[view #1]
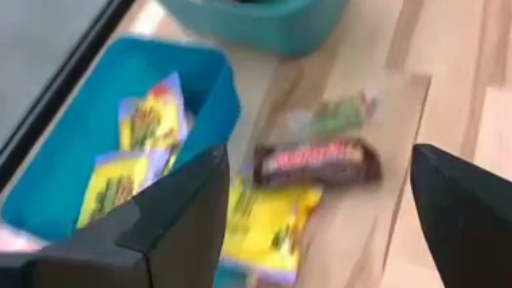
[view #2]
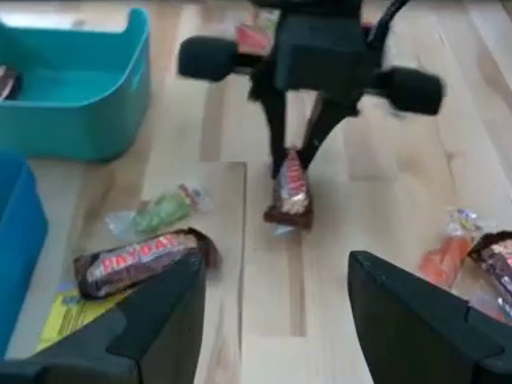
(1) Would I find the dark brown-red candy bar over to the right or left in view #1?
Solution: right
